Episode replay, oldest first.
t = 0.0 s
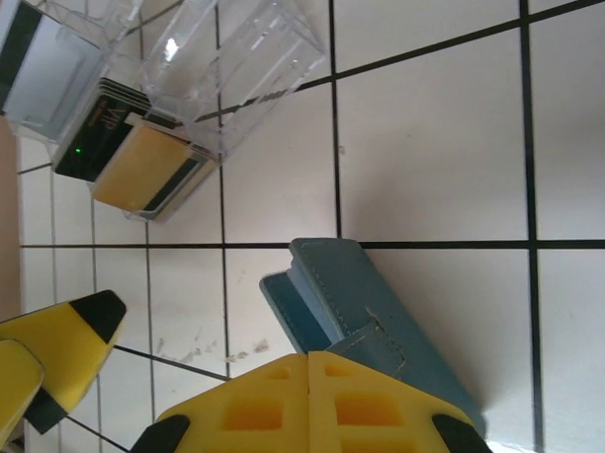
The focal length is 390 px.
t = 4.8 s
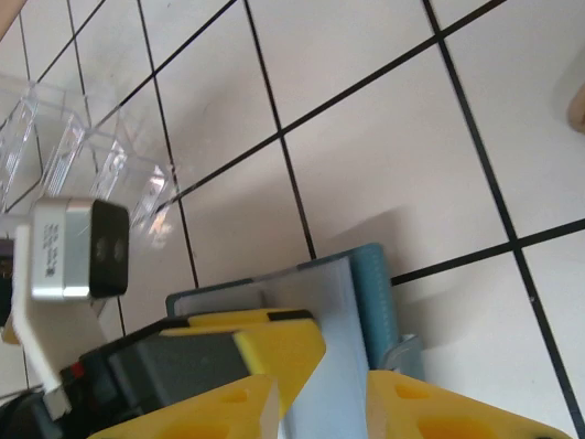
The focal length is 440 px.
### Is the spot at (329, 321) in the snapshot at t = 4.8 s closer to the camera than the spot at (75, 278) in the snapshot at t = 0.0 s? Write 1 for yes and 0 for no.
1

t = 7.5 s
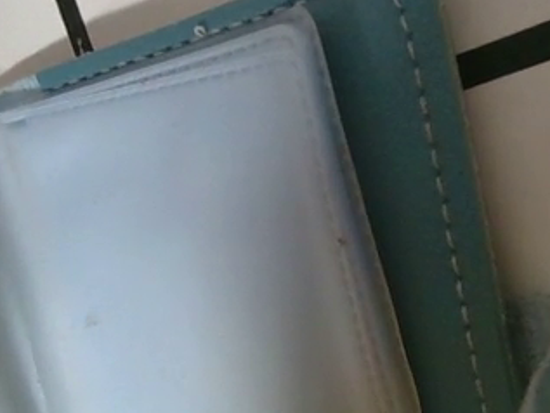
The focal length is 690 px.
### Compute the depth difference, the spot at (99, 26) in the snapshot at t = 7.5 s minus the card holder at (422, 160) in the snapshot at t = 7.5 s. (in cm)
2.7 centimeters

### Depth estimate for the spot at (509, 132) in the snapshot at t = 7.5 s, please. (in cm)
7.4 centimeters

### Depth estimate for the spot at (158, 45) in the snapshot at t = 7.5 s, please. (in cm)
8.9 centimeters

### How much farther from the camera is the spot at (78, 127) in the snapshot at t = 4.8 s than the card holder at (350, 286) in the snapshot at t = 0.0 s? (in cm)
23.4 centimeters

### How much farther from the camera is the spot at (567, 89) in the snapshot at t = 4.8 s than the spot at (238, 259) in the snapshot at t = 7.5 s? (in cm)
7.9 centimeters

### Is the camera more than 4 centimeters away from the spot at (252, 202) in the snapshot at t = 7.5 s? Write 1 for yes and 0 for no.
1

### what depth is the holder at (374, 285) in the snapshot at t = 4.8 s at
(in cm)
18.6 centimeters

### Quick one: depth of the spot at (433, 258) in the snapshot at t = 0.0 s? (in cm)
19.9 centimeters

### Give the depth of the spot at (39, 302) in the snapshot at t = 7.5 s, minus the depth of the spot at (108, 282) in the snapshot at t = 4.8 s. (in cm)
-7.2 centimeters

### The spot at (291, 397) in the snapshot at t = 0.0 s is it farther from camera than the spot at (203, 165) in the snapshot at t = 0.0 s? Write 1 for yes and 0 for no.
0

